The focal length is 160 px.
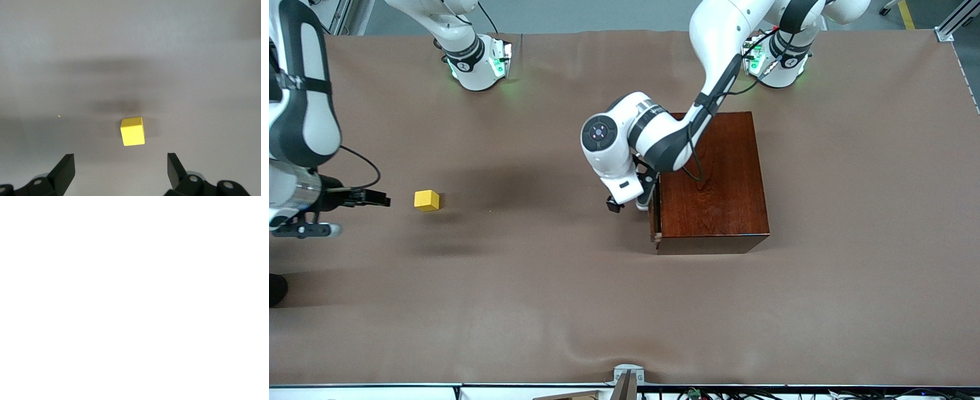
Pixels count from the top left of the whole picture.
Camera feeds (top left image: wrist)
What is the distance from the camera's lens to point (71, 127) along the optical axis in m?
0.419

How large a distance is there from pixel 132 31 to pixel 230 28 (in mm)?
206

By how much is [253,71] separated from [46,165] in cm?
59.5

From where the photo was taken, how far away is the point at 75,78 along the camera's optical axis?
379 millimetres

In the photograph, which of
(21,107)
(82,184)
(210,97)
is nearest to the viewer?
(210,97)

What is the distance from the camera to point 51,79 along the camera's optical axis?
0.383m

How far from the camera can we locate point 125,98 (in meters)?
0.387

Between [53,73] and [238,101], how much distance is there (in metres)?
0.449

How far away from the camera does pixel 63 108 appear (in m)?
0.405

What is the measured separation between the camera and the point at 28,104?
407 millimetres

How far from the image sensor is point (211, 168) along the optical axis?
16.94 inches

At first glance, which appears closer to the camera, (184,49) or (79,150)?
(184,49)

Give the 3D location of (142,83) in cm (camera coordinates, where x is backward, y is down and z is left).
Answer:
(-37.3, -3.7, -2.5)

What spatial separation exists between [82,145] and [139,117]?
17.9 cm

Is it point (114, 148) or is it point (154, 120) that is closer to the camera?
point (154, 120)

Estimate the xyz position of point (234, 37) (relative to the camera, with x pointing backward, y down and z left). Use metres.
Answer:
(-0.332, -0.129, -0.218)

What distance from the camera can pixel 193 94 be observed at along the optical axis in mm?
373
